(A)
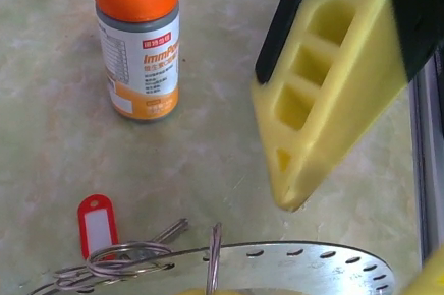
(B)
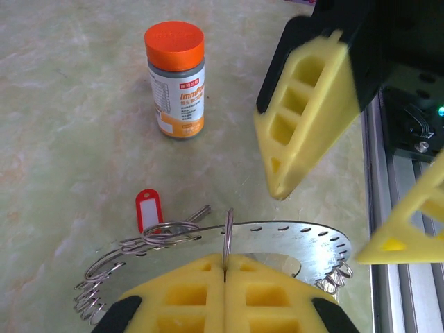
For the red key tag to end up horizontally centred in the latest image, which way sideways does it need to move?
Right
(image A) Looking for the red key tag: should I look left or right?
Left
